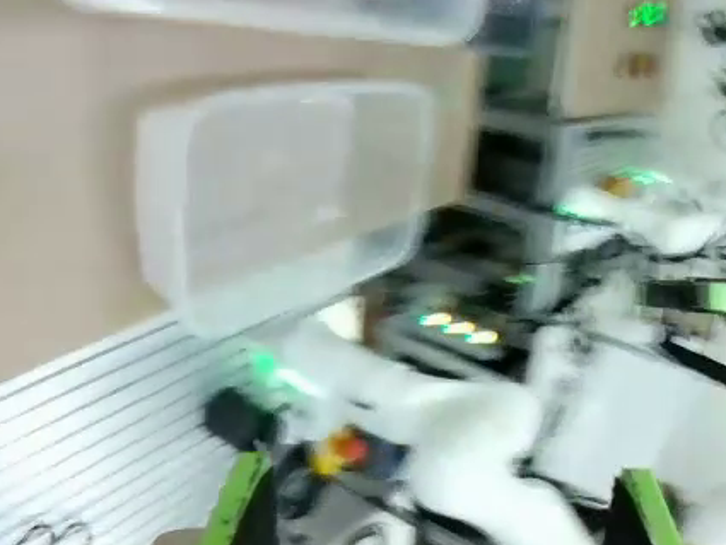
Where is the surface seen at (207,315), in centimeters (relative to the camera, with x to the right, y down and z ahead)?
(-13.7, 3.6, 53.2)

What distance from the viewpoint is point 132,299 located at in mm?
571

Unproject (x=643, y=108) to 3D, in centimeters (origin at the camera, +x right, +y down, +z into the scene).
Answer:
(106.8, -65.3, 217.6)

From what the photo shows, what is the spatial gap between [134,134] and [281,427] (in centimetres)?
58.4

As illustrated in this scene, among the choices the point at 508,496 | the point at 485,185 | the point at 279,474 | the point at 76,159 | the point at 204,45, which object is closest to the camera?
the point at 76,159

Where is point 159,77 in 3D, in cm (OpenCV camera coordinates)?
(-18.3, -17.6, 51.9)

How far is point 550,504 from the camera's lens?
797 mm

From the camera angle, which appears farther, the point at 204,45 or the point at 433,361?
the point at 433,361

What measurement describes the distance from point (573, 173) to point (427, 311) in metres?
1.018

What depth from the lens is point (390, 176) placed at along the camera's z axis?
830 mm

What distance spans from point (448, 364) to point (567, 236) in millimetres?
694

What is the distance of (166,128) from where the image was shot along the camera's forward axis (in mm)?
467

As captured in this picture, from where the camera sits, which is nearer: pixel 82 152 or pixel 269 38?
pixel 82 152

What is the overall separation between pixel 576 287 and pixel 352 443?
49.75 inches

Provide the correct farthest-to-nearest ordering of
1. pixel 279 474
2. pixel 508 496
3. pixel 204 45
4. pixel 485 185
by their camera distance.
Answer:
1. pixel 485 185
2. pixel 279 474
3. pixel 508 496
4. pixel 204 45

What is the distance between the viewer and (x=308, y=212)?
2.384 feet

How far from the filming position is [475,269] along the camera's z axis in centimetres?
208.2

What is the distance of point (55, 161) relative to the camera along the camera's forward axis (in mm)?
467

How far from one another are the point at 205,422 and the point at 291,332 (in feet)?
0.652

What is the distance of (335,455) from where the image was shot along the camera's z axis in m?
1.069

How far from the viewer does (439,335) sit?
102.03 inches

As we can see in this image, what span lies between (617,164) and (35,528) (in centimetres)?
214.8
